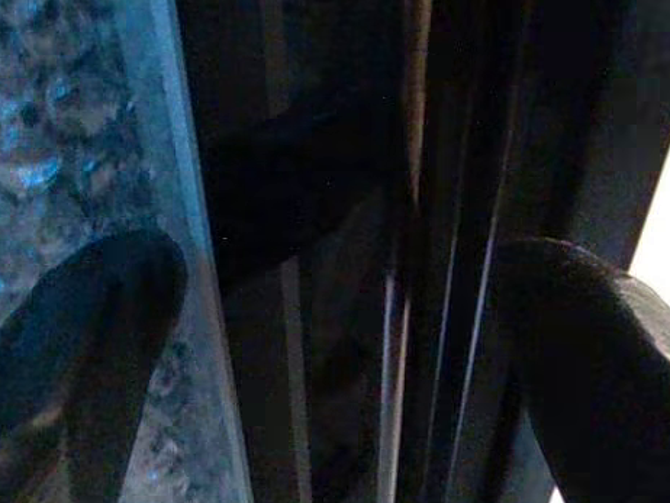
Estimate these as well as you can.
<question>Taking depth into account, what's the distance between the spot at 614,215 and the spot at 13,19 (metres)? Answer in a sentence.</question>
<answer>The spot at 614,215 and the spot at 13,19 are 0.101 m apart.</answer>
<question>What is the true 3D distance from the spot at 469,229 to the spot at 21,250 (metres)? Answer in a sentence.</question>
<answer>Measured point to point, the spot at 469,229 and the spot at 21,250 are 0.082 m apart.</answer>
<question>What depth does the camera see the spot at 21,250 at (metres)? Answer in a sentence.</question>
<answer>From the look of it, the spot at 21,250 is 0.096 m from the camera.</answer>
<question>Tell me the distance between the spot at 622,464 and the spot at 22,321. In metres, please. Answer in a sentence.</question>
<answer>In the real scene, the spot at 622,464 and the spot at 22,321 are separated by 0.070 m, point to point.</answer>
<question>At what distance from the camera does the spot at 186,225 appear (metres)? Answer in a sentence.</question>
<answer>The distance from the camera to the spot at 186,225 is 0.098 m.</answer>
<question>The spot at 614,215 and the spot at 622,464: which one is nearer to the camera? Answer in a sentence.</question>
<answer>Weighing the spot at 614,215 against the spot at 622,464 for camera distance, the nearer is the spot at 622,464.</answer>
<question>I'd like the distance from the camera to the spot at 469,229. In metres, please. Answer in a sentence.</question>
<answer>The spot at 469,229 sits 0.117 m from the camera.</answer>
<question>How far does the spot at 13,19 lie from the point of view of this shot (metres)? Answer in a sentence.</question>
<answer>The spot at 13,19 sits 0.077 m from the camera.</answer>
